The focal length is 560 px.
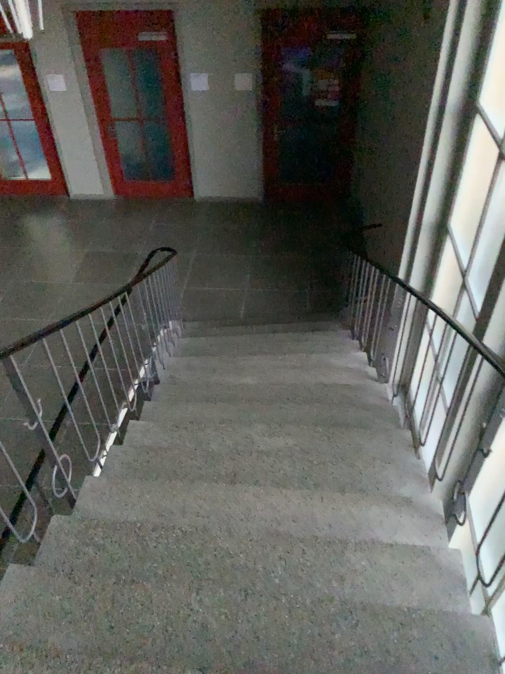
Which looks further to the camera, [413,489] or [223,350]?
[223,350]

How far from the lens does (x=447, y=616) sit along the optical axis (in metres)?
1.83

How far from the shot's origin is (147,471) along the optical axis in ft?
9.01

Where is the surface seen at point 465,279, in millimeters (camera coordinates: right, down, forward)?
(1320, -312, 3434)

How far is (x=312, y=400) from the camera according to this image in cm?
371

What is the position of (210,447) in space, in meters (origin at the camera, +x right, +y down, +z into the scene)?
(-0.22, 0.64, 3.02)

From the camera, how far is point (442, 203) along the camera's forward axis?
390cm

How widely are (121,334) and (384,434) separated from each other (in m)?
1.63

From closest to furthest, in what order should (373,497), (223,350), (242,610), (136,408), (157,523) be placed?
(242,610) < (157,523) < (373,497) < (136,408) < (223,350)

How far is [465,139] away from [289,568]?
9.55ft

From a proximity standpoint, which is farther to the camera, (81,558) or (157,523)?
(157,523)

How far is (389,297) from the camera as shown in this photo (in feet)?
12.7

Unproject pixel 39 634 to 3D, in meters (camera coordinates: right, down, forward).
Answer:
(-0.65, 0.93, 1.71)

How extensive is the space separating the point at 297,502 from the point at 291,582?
53 cm

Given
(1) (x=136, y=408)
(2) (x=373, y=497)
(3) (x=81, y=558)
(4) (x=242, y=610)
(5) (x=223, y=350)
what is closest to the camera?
(4) (x=242, y=610)

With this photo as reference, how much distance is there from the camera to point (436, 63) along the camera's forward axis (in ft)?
11.5

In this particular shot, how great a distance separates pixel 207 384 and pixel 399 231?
2259 millimetres

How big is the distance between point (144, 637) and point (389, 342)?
2.65 meters

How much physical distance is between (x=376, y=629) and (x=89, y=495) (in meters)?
1.36

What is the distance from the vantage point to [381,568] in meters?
2.07

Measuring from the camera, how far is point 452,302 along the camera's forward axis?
3.58 m

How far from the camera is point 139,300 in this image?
3744 mm
